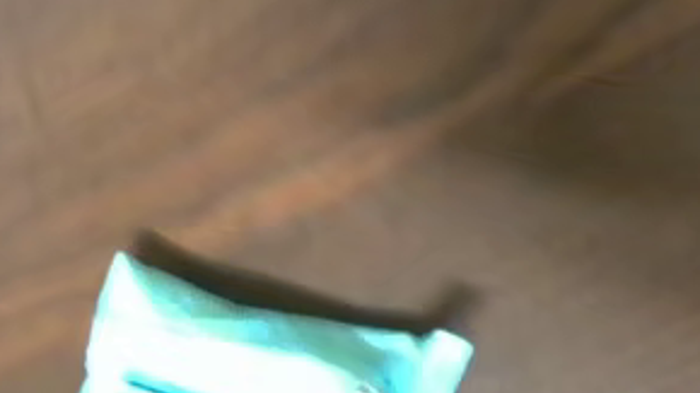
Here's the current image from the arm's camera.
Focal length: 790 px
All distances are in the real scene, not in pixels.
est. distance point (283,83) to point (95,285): 102 millimetres
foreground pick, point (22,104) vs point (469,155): point (469,155)
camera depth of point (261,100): 276 millimetres
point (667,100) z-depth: 237 millimetres
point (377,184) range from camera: 259 millimetres
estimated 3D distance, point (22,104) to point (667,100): 236 millimetres
